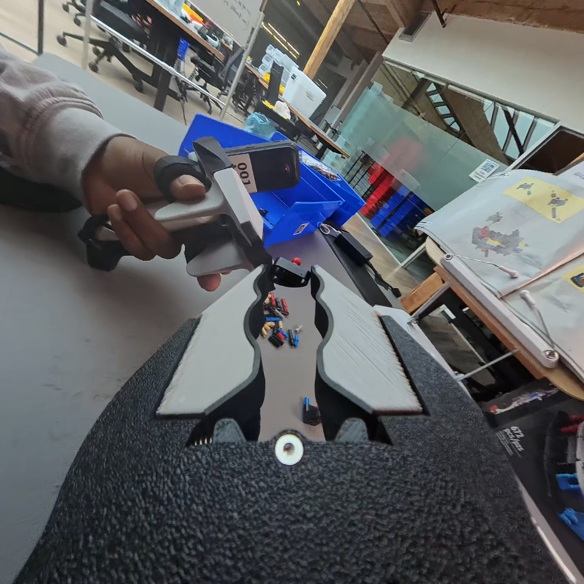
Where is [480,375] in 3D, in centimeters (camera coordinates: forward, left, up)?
(270.7, -208.5, -92.2)

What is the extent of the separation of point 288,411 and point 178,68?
14.305 feet

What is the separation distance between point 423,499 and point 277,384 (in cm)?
21.5

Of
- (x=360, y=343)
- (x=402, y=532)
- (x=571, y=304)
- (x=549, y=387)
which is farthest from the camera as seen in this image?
(x=549, y=387)

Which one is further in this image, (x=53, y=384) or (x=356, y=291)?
(x=356, y=291)

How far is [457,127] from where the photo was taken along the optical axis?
13.117 ft

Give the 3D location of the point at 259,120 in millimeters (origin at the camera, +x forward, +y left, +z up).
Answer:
(2244, 297, 1573)

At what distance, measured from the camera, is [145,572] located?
3.7 centimetres

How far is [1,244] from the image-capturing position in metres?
0.189

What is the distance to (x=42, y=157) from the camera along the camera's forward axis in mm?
198

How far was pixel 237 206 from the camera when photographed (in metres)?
0.143

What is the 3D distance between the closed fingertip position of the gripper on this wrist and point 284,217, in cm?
22.6

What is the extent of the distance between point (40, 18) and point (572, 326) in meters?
2.870

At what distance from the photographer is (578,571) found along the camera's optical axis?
1.055 ft

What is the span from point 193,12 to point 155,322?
4.042 m

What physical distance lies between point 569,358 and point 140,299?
0.506 m

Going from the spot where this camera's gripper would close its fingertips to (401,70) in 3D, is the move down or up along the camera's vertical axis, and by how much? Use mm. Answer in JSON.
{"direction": "up", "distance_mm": 4391}

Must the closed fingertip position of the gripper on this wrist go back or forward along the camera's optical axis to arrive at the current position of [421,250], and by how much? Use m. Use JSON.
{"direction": "forward", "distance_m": 3.763}

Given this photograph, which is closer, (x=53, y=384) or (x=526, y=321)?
(x=53, y=384)

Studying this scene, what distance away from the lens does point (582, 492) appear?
337 millimetres

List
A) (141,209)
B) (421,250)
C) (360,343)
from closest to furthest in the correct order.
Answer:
(360,343)
(141,209)
(421,250)

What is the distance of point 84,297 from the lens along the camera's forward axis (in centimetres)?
19.8

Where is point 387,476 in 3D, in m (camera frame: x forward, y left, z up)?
(0.048, -0.019, -0.036)

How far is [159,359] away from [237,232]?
13.0 cm

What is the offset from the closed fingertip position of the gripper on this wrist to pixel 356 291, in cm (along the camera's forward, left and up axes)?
(37.3, -13.9, -1.3)

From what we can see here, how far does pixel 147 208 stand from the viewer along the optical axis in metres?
0.199

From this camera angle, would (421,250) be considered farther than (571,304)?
Yes
